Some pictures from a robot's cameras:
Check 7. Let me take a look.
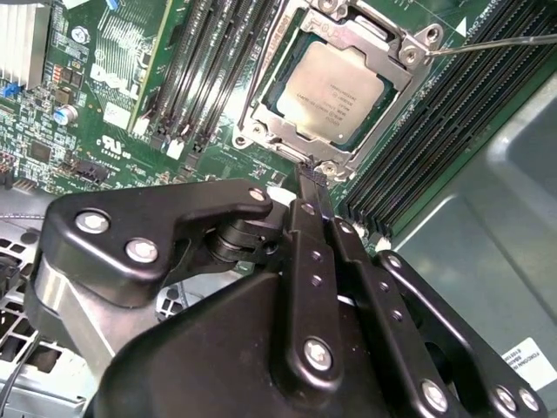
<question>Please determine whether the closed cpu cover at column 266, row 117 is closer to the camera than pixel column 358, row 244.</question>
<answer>nope</answer>
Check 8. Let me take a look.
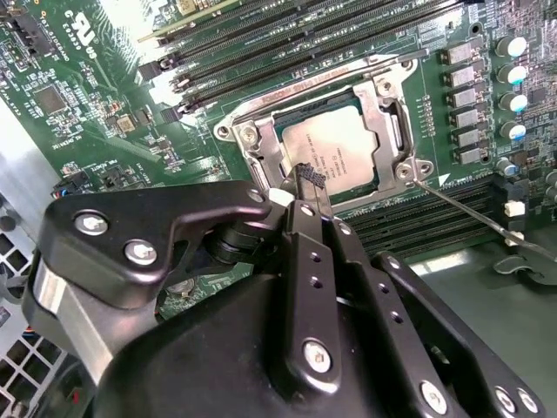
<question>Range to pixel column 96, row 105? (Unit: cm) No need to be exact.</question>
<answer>17 centimetres</answer>
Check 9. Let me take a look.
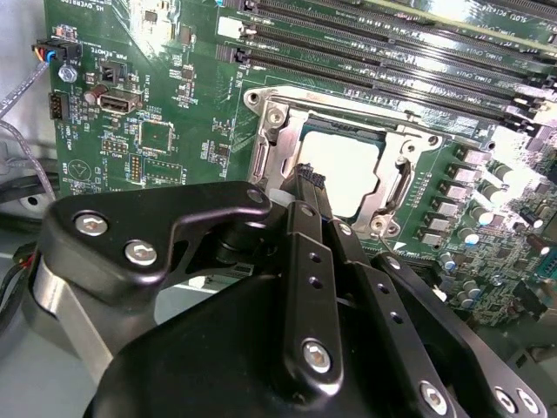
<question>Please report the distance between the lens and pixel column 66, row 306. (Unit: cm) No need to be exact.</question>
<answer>7 centimetres</answer>
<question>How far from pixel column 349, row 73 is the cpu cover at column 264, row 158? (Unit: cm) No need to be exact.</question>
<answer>6 centimetres</answer>
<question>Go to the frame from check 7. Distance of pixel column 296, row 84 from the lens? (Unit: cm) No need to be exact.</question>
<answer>17 centimetres</answer>
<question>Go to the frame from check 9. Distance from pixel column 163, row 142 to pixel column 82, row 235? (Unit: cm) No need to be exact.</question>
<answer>12 centimetres</answer>
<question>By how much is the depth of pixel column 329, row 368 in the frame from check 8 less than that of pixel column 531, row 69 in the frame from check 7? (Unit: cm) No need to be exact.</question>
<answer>10 centimetres</answer>
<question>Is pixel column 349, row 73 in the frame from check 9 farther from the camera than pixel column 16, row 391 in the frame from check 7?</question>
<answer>nope</answer>
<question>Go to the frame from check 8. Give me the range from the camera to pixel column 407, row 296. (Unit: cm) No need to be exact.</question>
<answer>11 centimetres</answer>
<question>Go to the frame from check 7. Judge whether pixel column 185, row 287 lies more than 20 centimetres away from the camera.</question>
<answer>yep</answer>
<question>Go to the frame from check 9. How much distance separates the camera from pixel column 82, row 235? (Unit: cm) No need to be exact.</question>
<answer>7 centimetres</answer>
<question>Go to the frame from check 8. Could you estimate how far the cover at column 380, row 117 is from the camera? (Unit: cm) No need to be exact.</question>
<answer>16 centimetres</answer>
